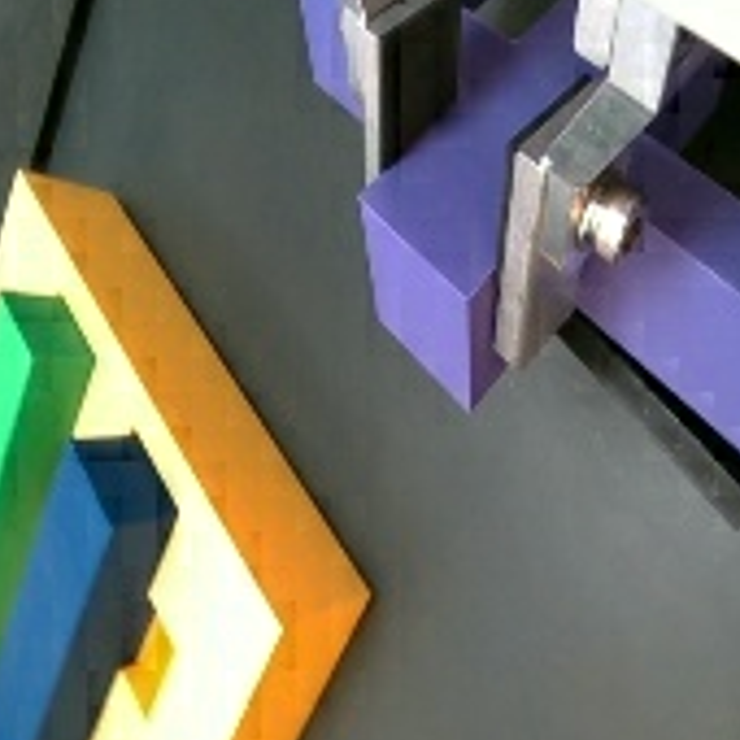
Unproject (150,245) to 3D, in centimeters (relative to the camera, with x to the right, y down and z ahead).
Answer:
(-11.6, -4.9, 37.2)

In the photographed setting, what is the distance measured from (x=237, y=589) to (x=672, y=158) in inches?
7.03

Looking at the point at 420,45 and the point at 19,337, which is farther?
the point at 19,337

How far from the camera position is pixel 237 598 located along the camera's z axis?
0.247m

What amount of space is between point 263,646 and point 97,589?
2.71 inches

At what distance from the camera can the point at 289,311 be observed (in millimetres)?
308

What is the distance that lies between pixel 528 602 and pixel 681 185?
0.129 meters

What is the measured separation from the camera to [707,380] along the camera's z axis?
0.141 meters

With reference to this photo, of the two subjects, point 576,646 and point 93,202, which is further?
point 93,202

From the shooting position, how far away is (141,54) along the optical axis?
14.91 inches

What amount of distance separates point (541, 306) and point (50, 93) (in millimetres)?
374

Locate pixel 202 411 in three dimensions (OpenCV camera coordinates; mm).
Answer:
(-70, 13, 293)

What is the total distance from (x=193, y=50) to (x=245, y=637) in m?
0.225

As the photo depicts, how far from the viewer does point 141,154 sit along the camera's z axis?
378 mm

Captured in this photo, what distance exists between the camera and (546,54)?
169 mm

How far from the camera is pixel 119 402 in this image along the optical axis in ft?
0.963

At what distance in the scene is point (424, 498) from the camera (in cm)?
26.2

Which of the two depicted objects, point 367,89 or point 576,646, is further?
point 576,646

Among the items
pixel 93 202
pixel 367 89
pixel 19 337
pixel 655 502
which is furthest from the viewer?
pixel 93 202

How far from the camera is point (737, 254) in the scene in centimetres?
13.5

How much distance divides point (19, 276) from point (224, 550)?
0.568 feet

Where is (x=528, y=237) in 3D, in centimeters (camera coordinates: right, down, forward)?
(3.0, -1.9, 12.6)

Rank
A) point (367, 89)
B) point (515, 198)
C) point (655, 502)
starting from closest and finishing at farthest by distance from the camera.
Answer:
1. point (515, 198)
2. point (367, 89)
3. point (655, 502)
